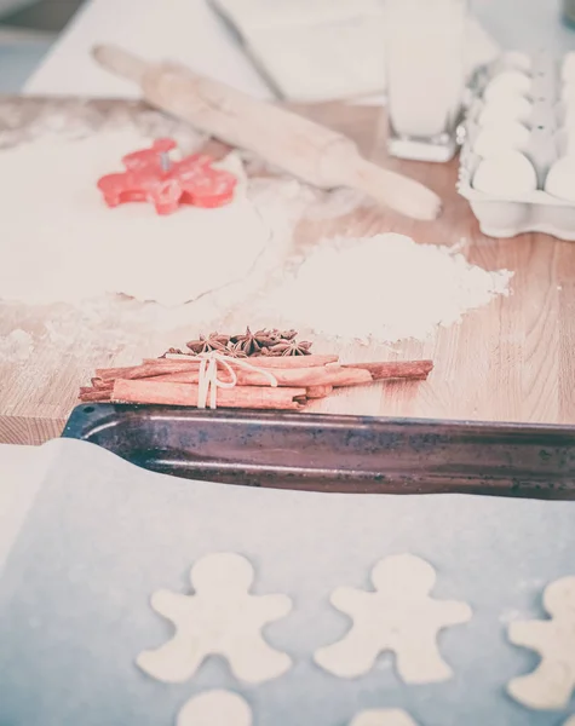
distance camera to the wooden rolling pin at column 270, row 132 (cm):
111.2
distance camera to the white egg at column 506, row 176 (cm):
99.3
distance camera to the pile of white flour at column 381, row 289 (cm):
98.6
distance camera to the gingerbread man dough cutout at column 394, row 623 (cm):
78.0
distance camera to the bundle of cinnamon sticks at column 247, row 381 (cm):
88.2
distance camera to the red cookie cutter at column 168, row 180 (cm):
108.1
